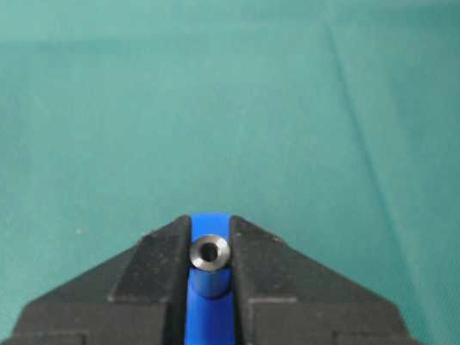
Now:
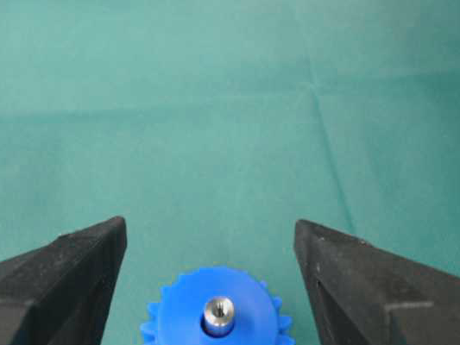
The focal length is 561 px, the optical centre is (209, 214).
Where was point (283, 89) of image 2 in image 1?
[291, 17]
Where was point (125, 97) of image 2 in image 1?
[105, 24]
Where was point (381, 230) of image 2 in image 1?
[408, 180]
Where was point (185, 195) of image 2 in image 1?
[175, 136]
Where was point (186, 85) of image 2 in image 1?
[178, 11]
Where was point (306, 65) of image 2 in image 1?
out of view
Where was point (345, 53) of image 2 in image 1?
out of view
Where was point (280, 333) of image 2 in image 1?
hidden
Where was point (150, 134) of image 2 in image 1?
[134, 65]
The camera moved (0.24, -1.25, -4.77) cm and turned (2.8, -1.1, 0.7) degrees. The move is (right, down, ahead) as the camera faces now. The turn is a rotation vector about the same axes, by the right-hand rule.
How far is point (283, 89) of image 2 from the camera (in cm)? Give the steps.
In image 1: (291, 17)
Lens distortion: small
Corrected for the turn = (291, 17) rotated by (-2.8, 1.1, -0.7) degrees = (298, 46)
Shift in y = 46 - 89 = -43 px
Pixels from centre = 46 - 214 = -168 px
Depth = (focal length * move down - pixels from centre * move ahead) / shift = (561 * (-1.25) - (-168) * (-4.77)) / (-43) = (-701.25 - 801.36) / (-43) = -1502.61 / (-43) = 34.9 cm
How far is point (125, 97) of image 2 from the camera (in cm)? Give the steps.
In image 1: (105, 24)
Lens distortion: small
Corrected for the turn = (105, 24) rotated by (-2.8, 1.1, -0.7) degrees = (115, 56)
Shift in y = 56 - 97 = -41 px
Pixels from centre = 56 - 214 = -158 px
Depth = (focal length * move down - pixels from centre * move ahead) / shift = (561 * (-1.25) - (-158) * (-4.77)) / (-41) = (-701.25 - 753.66) / (-41) = -1454.91 / (-41) = 35.5 cm
